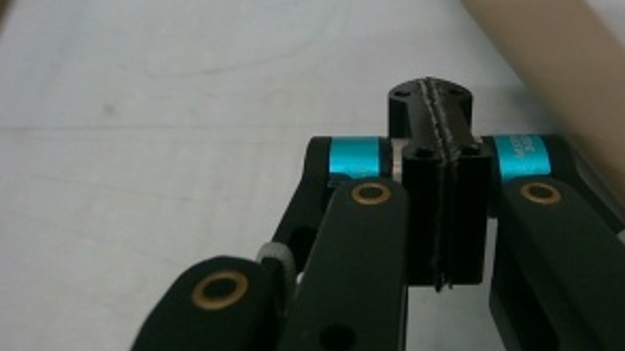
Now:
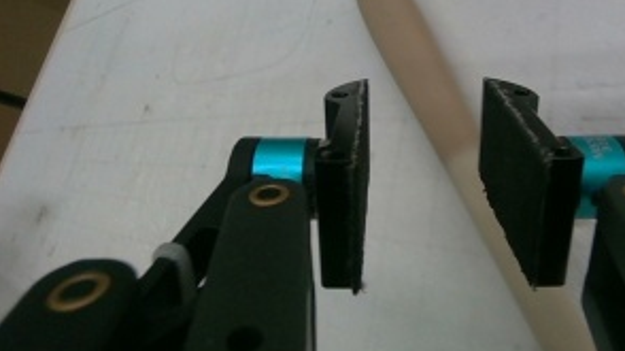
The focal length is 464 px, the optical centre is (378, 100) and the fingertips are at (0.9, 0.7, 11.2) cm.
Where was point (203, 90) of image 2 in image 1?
[185, 87]
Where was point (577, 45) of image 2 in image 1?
out of view
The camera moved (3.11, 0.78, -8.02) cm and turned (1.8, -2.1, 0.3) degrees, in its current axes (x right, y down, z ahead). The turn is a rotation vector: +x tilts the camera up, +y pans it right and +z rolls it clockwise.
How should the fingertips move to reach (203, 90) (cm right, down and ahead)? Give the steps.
Match in image 1: (185, 87)
Lens distortion: small
Without the rotation = (185, 87) rotated by (-1.8, 2.1, -0.3) degrees = (205, 103)
Parallax in y = 103 - 90 = 13 px
Pixels from centre = 103 - 100 = 3 px
Depth = (focal length * move down - pixels from centre * move ahead) / parallax = (464 * 0.78 - 3 * (-8.02)) / 13 = (361.92 - (-24.06)) / 13 = 385.98 / 13 = 29.7 cm
Right of the camera = (x - centre x) * depth / focal length = (203 - 378) * 29.7 / 464 = -11.2 cm
Down from the camera = (y - centre y) * depth / focal length = (90 - 100) * 29.7 / 464 = -0.6 cm
From the fingertips = (right, down, depth) - fingertips = (-11.2, -0.6, 29.7) - (0.9, 0.7, 11.2) = (-12.1, -1.3, 18.5) cm
If I closed now, would that point be between the fingertips? no
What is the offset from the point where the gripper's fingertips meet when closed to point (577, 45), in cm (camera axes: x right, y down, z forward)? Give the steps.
Match in image 1: out of view, so can't triangulate
Depth by eye: about 15.6 cm
Right of the camera = (x - centre x) * depth / focal length = (577 - 378) * 15.6 / 464 = 6.7 cm
Down from the camera = (y - centre y) * depth / focal length = (45 - 100) * 15.6 / 464 = -1.8 cm
From the fingertips = (right, down, depth) - fingertips = (6.7, -1.8, 15.6) - (0.9, 0.7, 11.2) = (5.8, -2.5, 4.4) cm
If I closed now, would that point be between the fingertips? no
